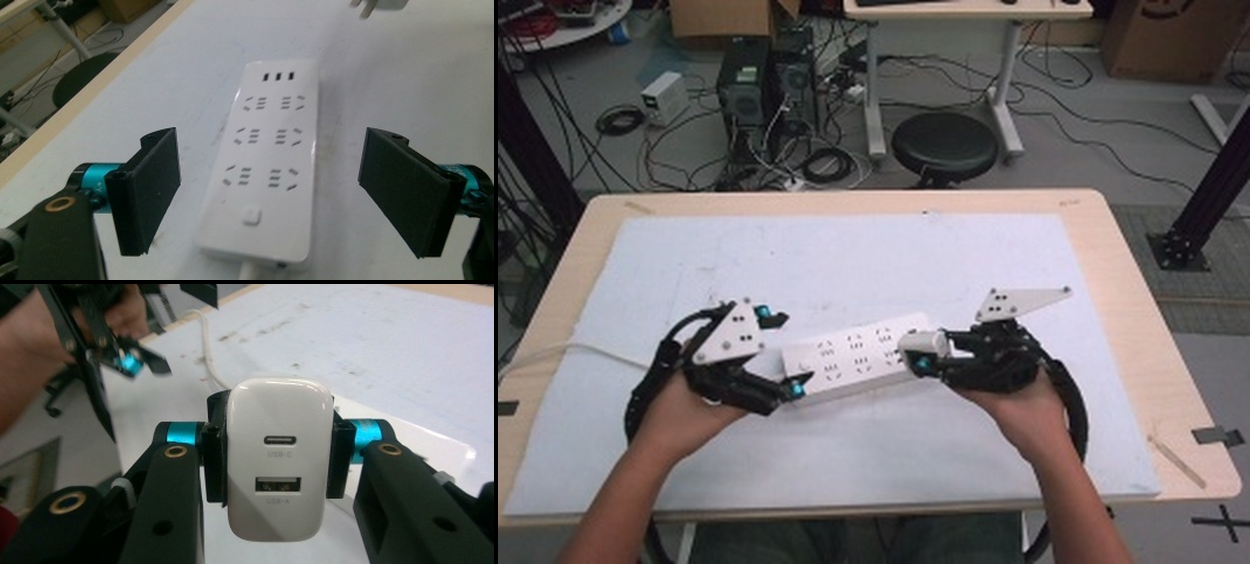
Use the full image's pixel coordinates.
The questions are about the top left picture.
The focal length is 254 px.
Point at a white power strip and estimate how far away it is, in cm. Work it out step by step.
Location: (274, 157)
Edge pixels: (219, 148), (314, 168)
Size in the image = sqrt((314 - 219)^2 + (168 - 148)^2) = 97 px
Physical size: about 8.7 cm
Distance = focal length * physical size / size in the image = 254 * 8.7 / 97 = 22.8 cm
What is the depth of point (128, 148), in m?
0.31
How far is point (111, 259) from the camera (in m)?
0.22
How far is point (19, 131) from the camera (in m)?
1.51
